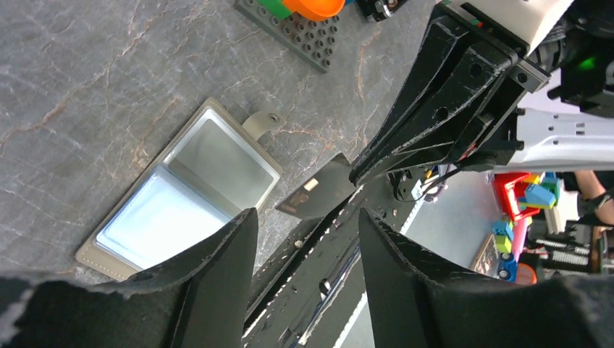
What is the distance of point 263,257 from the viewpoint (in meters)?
0.315

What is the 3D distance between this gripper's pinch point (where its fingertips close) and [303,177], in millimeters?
205

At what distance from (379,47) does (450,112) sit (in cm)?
31.6

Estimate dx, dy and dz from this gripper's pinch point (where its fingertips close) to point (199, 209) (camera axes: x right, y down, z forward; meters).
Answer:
(-0.091, 0.010, 0.110)

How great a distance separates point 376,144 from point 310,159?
0.146 meters

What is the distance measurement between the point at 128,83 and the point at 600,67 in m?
0.349

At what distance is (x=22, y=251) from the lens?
0.192 meters

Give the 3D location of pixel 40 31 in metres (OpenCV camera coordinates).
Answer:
(-0.176, -0.093, 0.201)

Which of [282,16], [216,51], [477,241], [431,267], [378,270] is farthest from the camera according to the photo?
[477,241]

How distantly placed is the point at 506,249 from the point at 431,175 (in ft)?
1.294

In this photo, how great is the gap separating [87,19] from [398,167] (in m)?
0.251

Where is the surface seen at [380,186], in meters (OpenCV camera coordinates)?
(0.099, 0.016, 0.456)

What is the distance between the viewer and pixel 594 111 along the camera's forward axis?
249 mm

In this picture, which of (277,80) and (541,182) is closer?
(277,80)

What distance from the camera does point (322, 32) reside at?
36.8 centimetres

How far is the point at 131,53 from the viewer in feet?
0.778

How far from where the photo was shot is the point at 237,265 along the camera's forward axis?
0.101m

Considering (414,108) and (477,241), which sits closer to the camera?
(414,108)

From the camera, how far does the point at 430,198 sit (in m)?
0.557

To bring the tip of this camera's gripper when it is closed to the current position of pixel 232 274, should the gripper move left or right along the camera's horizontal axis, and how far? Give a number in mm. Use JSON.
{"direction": "left", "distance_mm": 22}

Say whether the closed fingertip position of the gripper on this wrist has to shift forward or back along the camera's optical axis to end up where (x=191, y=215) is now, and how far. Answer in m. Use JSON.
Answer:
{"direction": "forward", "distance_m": 0.105}

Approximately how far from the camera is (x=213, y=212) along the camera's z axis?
26.8cm

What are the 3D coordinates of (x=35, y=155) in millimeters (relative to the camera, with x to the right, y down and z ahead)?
(-176, -13, 198)

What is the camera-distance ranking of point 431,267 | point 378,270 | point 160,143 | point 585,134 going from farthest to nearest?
1. point 585,134
2. point 160,143
3. point 378,270
4. point 431,267

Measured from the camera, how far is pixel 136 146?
9.35 inches

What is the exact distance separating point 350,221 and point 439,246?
26.5cm
